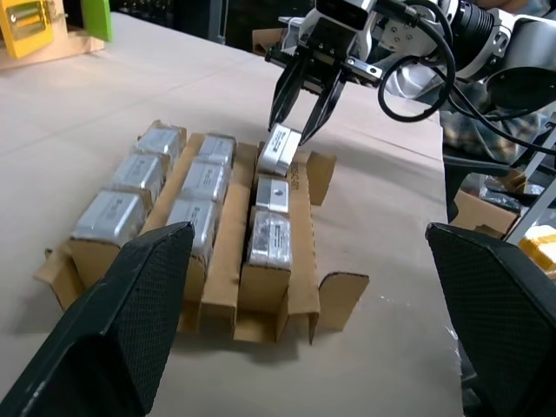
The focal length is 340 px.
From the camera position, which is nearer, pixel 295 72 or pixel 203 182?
pixel 203 182

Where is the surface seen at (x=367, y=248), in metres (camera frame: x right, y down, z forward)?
(0.070, 0.030, 0.269)

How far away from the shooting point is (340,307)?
0.193 metres

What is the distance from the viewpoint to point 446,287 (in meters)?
0.091

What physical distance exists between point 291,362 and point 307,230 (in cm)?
7.6

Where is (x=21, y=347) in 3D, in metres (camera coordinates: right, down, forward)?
(-0.121, 0.064, 0.158)

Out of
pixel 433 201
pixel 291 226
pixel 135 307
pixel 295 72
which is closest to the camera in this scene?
pixel 135 307

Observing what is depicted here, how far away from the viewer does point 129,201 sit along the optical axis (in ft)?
0.629

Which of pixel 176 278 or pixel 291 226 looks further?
pixel 291 226

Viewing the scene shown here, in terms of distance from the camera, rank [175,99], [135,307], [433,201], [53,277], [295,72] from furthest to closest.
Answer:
[175,99] → [433,201] → [295,72] → [53,277] → [135,307]

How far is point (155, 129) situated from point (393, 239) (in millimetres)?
213

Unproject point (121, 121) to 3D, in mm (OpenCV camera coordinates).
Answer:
(-171, -98, 368)

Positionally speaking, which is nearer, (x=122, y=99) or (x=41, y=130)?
(x=41, y=130)

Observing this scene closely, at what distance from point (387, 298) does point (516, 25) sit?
0.287 meters

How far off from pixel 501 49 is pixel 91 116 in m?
0.416

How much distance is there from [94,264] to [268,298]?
0.306 feet

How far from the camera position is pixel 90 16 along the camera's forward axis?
1.661 ft

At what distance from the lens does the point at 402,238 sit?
0.950ft

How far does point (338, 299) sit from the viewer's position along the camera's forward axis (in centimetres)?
18.9

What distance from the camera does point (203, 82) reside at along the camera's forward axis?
0.519 m

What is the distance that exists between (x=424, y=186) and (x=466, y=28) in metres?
0.159

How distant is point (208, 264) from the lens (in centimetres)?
18.0

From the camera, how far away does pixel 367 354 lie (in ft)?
0.624
